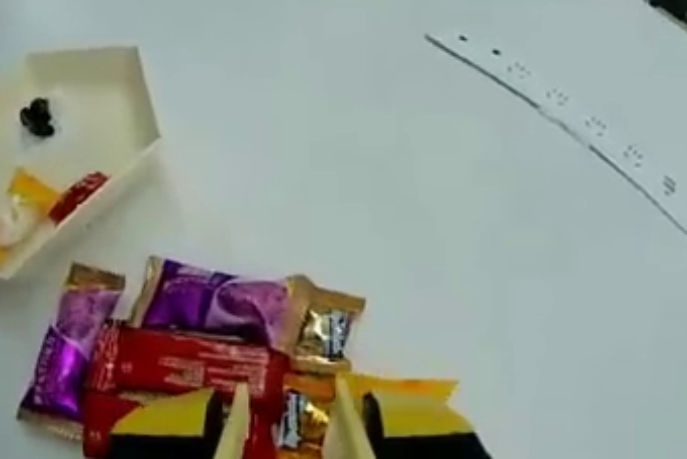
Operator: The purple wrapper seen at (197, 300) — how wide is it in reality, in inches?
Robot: 1.1
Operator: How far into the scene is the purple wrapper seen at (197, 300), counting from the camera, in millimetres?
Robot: 188
